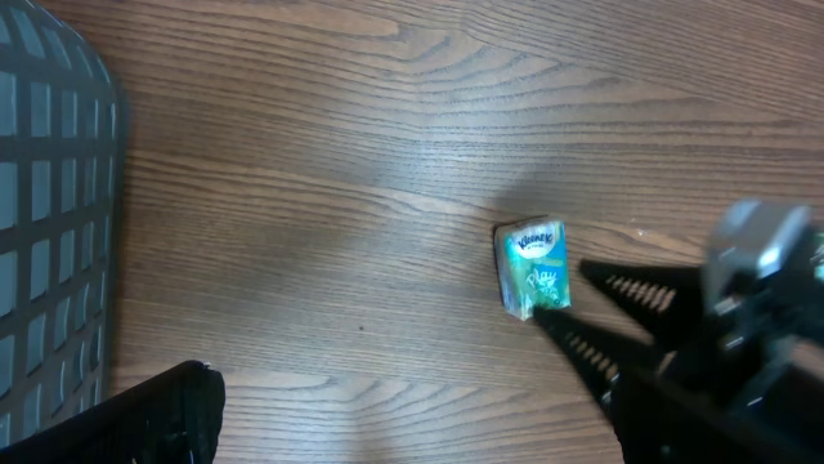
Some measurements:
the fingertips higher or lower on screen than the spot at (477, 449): higher
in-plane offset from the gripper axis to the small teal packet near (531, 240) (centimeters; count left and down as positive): [-9.1, 7.5]
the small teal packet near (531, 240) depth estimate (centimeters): 32.3
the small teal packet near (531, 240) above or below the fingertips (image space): above
